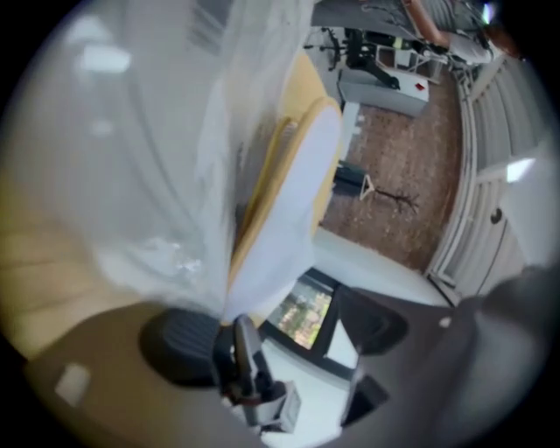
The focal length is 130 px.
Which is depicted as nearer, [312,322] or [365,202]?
[312,322]

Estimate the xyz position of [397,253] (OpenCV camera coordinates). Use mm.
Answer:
(2028, 506, 1818)

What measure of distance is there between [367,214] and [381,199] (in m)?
0.37

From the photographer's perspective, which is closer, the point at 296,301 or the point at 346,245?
the point at 296,301

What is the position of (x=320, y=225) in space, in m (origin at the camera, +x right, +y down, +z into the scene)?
(0.766, 0.019, 2.483)

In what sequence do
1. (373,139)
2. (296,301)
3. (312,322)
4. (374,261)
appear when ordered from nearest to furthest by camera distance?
1. (312,322)
2. (296,301)
3. (374,261)
4. (373,139)

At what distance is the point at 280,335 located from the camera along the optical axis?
598mm

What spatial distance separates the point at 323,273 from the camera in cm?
138.9

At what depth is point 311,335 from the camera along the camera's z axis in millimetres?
802

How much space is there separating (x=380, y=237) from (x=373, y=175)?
1093mm

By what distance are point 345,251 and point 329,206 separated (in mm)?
1081

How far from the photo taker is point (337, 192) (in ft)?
7.46

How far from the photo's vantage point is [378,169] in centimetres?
188.4

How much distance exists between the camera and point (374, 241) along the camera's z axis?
201.9cm

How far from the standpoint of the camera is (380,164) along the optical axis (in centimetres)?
185.6

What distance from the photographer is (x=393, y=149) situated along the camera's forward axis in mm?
1691

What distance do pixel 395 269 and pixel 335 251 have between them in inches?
41.65
